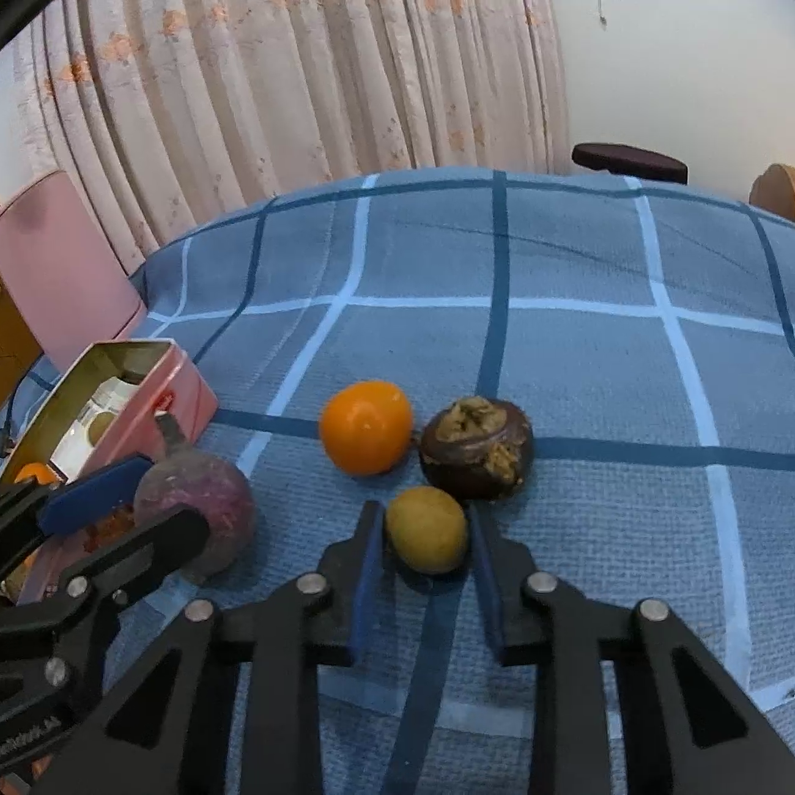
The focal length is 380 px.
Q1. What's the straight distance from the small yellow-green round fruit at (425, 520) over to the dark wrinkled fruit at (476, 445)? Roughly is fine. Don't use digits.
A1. Three centimetres.

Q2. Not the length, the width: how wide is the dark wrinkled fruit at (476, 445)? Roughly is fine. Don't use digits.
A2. Four centimetres.

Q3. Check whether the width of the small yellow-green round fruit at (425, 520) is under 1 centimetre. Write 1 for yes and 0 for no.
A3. 0

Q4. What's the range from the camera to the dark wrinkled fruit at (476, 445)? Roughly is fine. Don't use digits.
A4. Twelve centimetres.

